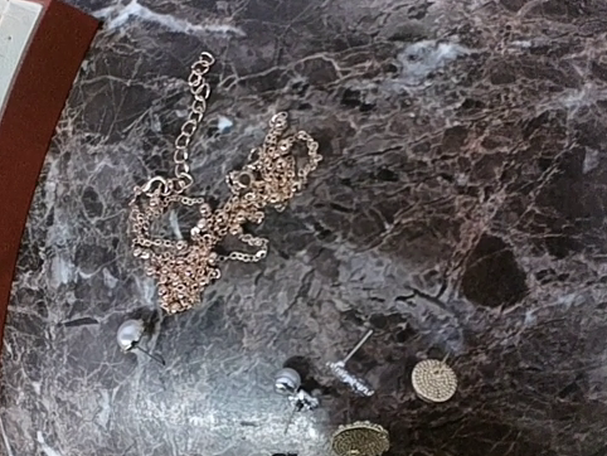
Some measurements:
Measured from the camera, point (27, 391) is 0.142 m away.
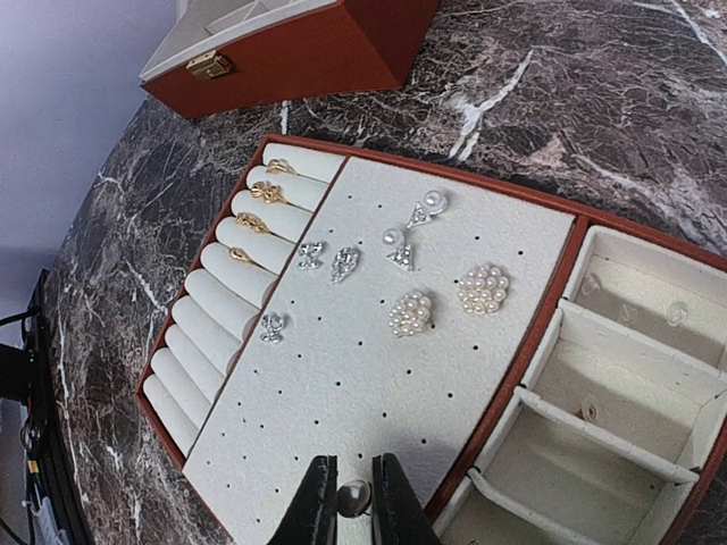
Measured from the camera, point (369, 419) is 0.108 m away.
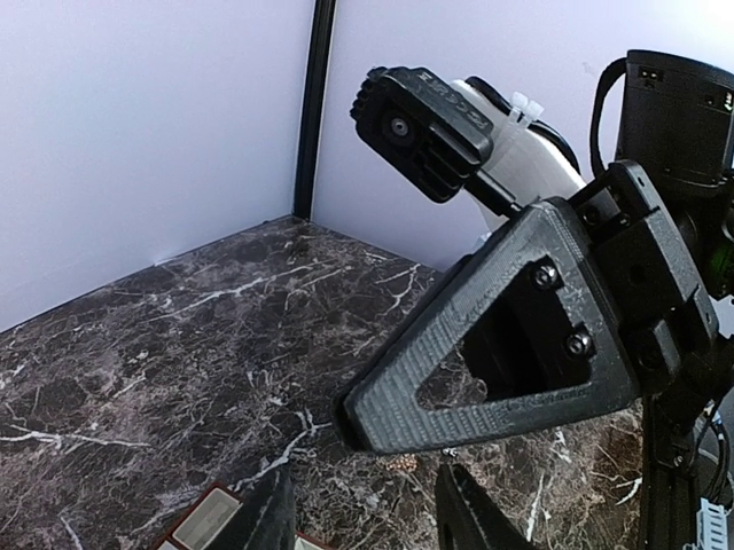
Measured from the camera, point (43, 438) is 0.261 m away.
